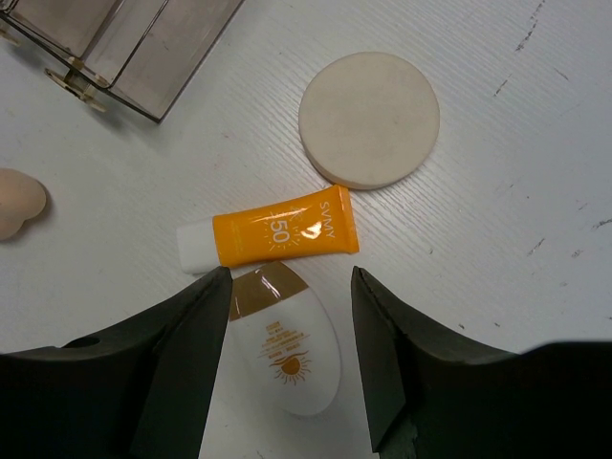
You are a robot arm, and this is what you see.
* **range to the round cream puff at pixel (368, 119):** 235mm.
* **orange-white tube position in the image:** (277, 233)
